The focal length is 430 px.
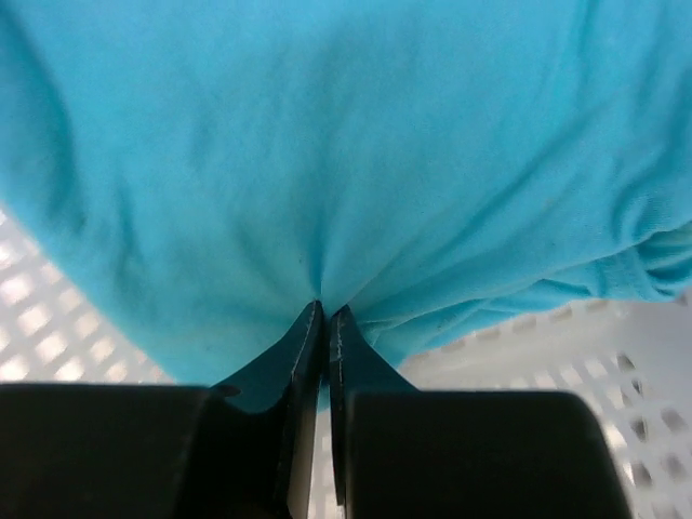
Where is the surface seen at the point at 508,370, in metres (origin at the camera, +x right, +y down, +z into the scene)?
(0.072, 0.046, 0.187)

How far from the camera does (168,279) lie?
0.148 metres

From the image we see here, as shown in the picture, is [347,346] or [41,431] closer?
[41,431]

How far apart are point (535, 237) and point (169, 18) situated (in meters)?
0.136

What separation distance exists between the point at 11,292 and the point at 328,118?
0.499 feet

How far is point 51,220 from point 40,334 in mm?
75

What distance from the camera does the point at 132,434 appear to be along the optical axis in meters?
0.032

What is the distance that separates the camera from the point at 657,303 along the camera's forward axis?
6.64 inches

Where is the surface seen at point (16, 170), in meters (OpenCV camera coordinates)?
(-0.101, -0.029, 0.129)

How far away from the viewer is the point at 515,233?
0.479ft

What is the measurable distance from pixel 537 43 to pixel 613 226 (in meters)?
0.065

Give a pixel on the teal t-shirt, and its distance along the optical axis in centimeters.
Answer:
[346,162], 13.8 centimeters

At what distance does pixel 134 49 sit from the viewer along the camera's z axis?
0.127 metres

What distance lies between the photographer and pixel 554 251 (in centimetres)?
14.7

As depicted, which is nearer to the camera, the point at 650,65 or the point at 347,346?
the point at 347,346

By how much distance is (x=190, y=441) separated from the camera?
0.104 ft

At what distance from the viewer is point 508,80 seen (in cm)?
13.2

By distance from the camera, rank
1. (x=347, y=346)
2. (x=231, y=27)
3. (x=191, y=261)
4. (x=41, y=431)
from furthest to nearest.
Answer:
(x=191, y=261) → (x=231, y=27) → (x=347, y=346) → (x=41, y=431)
